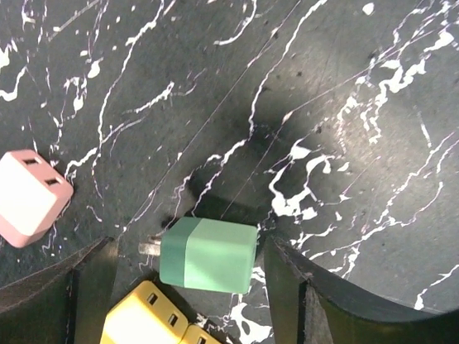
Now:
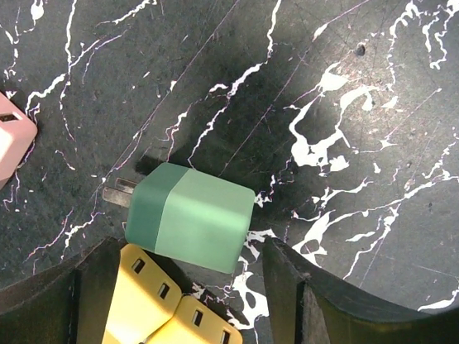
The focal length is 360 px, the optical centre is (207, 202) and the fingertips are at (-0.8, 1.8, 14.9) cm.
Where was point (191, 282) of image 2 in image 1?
[196, 313]
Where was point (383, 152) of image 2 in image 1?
[342, 204]
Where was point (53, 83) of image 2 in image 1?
[87, 154]
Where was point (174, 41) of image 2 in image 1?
[180, 124]
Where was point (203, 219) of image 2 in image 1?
[217, 254]
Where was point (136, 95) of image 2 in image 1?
[151, 163]
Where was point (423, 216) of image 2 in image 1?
[379, 253]
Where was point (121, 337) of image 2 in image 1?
out of view
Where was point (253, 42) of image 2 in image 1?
[238, 124]
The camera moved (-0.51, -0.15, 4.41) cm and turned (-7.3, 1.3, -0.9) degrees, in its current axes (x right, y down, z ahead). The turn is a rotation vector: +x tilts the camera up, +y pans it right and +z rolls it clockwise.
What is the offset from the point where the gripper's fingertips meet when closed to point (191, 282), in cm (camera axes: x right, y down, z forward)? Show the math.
In image 1: (196, 313)
Lens distortion: small
Without the rotation = (196, 313) rotated by (7.3, -1.3, 0.9) degrees = (187, 264)
Shift in y = 264 − 282 = -18 px
Pixels from centre = 264 − 202 = 62 px
Depth = (focal length × move down − pixels from centre × move ahead) ÷ shift = (360 × (-0.15) − 62 × 4.41) ÷ (-18) = (-54 − 273.42) ÷ (-18) = -327.42 ÷ (-18) = 18.2 cm
Right of the camera = (x − centre x) × depth ÷ focal length = (191 − 207) × 18.2 ÷ 360 = -0.8 cm
Down from the camera = (y − centre y) × depth ÷ focal length = (282 − 202) × 18.2 ÷ 360 = 4.0 cm
Offset = (right, down, depth) − fingertips = (-0.8, 4.0, 18.2) − (-0.8, 1.8, 14.9) = (0.0, 2.2, 3.3) cm
Between the fingers? no
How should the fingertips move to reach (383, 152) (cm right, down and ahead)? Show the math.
In image 1: (342, 204)
Lens distortion: small
Without the rotation = (342, 204) rotated by (7.3, -1.3, 0.9) degrees = (334, 160)
Shift in x = 334 − 383 = -49 px
Pixels from centre = 334 − 207 = 127 px
Depth = (focal length × move right − pixels from centre × move ahead) ÷ shift = (360 × (-0.51) − 127 × 4.41) ÷ (-49) = (-183.6 − 560.07) ÷ (-49) = -743.67 ÷ (-49) = 15.2 cm
Right of the camera = (x − centre x) × depth ÷ focal length = (383 − 207) × 15.2 ÷ 360 = 7.4 cm
Down from the camera = (y − centre y) × depth ÷ focal length = (152 − 202) × 15.2 ÷ 360 = -2.1 cm
Offset = (right, down, depth) − fingertips = (7.4, -2.1, 15.2) − (-0.8, 1.8, 14.9) = (8.2, -3.9, 0.3) cm
Between the fingers? no
